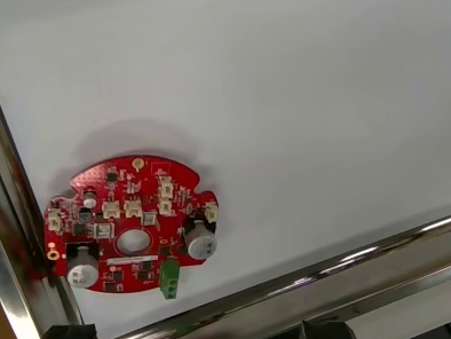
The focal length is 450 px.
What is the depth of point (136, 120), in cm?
23.5
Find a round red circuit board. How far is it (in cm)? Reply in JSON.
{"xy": [133, 221], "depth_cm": 23.7}
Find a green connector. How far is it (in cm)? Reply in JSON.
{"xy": [169, 272], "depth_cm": 24.9}
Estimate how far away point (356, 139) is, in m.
0.274
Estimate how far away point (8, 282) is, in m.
0.220
